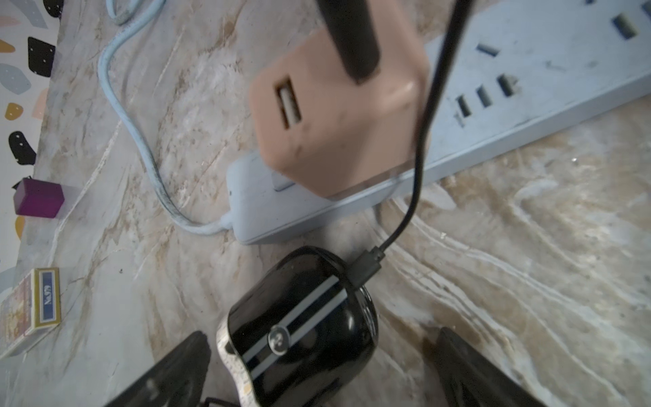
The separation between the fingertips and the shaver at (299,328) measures 1.5 centimeters.
